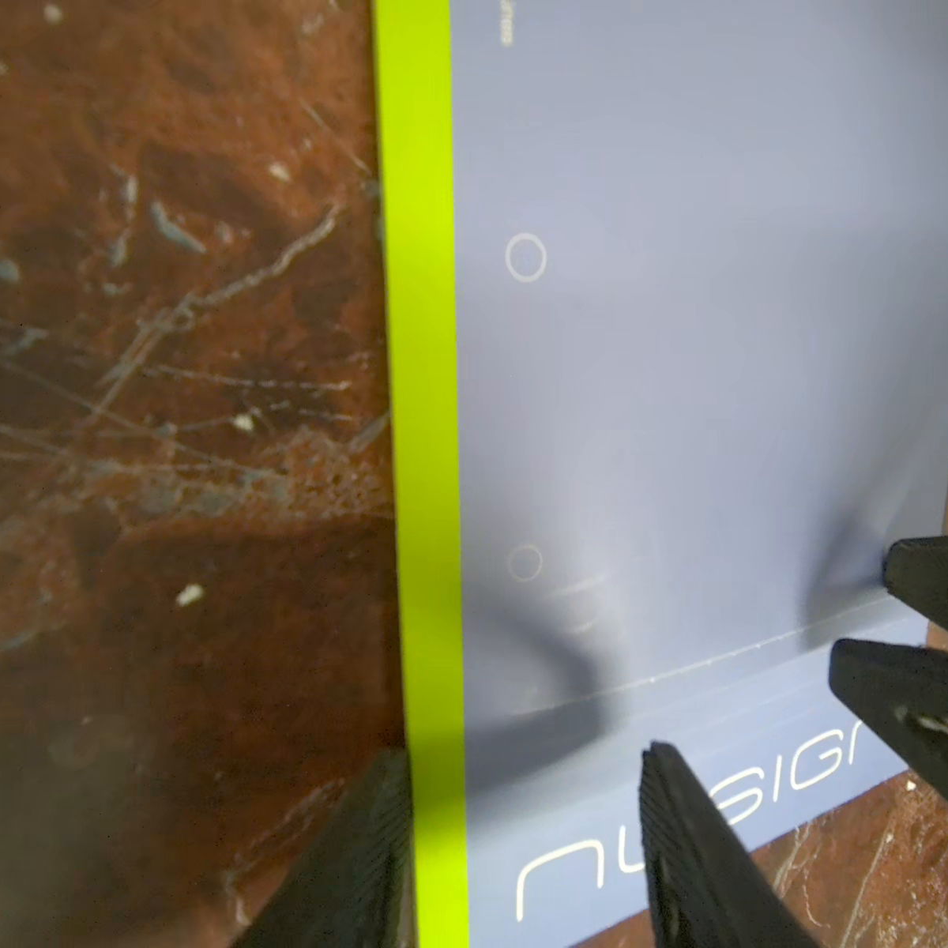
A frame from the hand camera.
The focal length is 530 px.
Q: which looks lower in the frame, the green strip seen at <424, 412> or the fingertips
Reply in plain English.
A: The fingertips are lower in the frame.
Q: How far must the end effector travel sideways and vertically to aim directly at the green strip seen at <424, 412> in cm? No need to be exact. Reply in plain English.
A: Needs 2 cm left and 6 cm up to point at the green strip seen at <424, 412>.
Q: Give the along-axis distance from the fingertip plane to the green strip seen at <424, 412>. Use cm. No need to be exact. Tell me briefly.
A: Roughly 2 cm ahead of the tips.
